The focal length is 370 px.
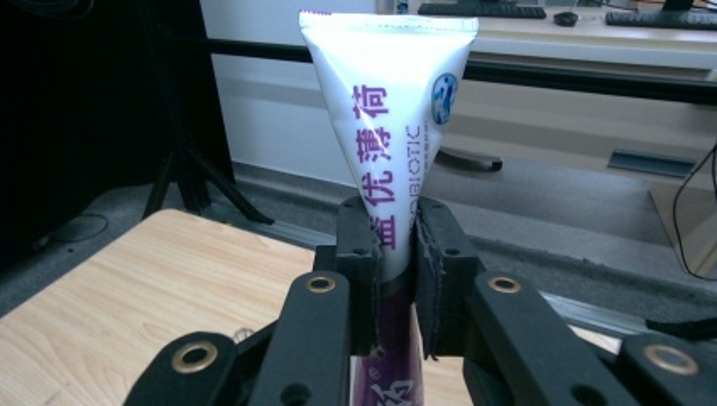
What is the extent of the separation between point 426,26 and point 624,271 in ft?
4.987

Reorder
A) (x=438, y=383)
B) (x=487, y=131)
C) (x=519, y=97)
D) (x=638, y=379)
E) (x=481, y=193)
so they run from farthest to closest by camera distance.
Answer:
(x=481, y=193) > (x=487, y=131) > (x=519, y=97) > (x=438, y=383) > (x=638, y=379)

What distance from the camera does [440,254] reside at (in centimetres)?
7.7

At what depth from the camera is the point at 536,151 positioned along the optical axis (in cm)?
124.4

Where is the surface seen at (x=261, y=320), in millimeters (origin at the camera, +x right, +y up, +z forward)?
(-108, -132, 414)

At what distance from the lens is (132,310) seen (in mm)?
426

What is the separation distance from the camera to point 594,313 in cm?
88.5

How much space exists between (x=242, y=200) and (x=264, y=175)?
0.964 feet

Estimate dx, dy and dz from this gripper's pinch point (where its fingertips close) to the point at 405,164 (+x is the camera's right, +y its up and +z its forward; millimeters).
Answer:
(2, 18, -25)

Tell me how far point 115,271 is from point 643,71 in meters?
1.258

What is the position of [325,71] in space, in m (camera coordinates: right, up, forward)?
(-0.007, 0.031, 0.085)

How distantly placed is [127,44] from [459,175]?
1.465 metres

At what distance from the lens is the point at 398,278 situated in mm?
94

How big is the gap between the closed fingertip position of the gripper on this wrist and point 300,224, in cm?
143.7

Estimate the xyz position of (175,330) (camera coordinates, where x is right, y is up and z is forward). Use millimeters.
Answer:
(-201, -140, 404)

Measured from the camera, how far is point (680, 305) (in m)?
1.144

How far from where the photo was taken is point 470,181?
1747mm

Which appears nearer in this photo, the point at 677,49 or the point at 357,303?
the point at 357,303

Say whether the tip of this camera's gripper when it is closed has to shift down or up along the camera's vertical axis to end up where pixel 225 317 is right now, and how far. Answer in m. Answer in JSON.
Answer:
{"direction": "down", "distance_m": 0.121}

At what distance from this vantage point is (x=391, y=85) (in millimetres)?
83

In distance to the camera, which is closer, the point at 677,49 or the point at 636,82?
the point at 636,82

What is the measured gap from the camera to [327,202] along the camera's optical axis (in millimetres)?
1641

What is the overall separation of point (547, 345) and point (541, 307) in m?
0.010

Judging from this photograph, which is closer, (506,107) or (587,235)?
(506,107)

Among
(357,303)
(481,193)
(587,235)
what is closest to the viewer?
(357,303)

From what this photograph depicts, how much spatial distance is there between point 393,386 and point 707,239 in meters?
1.572

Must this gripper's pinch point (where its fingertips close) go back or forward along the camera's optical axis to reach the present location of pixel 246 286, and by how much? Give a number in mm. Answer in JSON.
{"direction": "forward", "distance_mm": 343}
